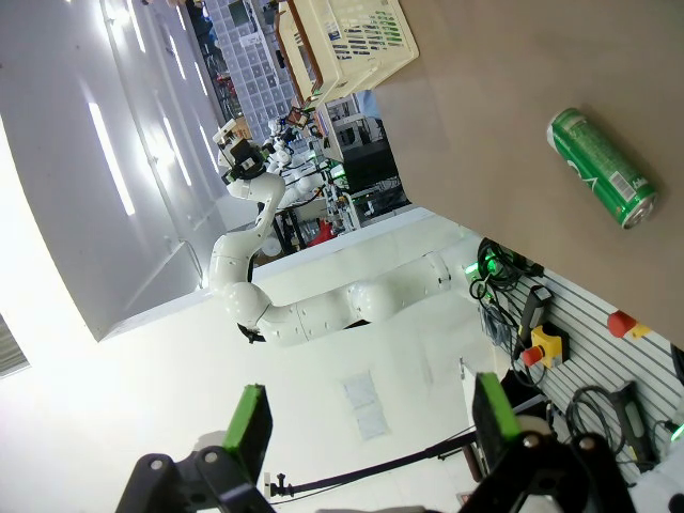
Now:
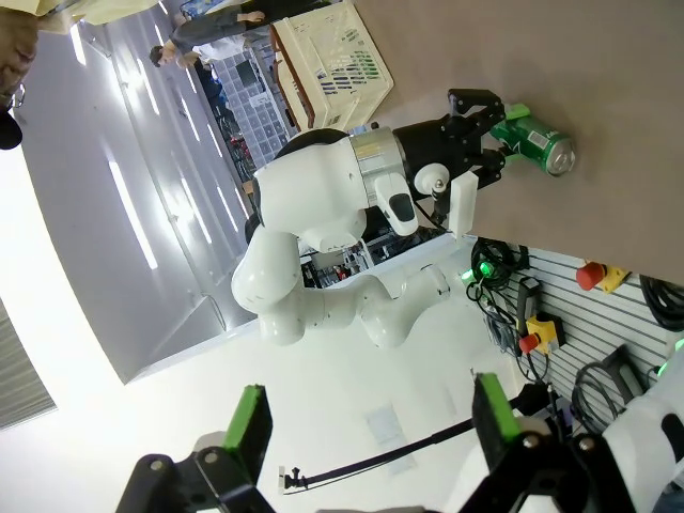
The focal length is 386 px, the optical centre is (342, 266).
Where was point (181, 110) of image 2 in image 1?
[168, 48]
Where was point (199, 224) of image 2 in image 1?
[179, 167]
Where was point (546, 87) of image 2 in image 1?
[638, 122]
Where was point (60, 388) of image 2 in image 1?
[33, 348]
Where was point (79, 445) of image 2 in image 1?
[52, 402]
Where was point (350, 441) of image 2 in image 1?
[325, 406]
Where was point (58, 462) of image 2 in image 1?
[31, 419]
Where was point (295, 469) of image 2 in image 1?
[280, 475]
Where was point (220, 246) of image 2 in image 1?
[200, 188]
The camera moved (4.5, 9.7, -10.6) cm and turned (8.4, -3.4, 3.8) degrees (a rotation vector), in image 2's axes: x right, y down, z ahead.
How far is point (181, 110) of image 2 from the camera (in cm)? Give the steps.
Match in image 1: (168, 48)
Lens distortion: too large to triangulate
Estimated depth ≈ 546.3 cm
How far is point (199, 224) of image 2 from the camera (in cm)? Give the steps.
Match in image 1: (179, 167)
Lens distortion: too large to triangulate
Estimated depth ≈ 473.8 cm
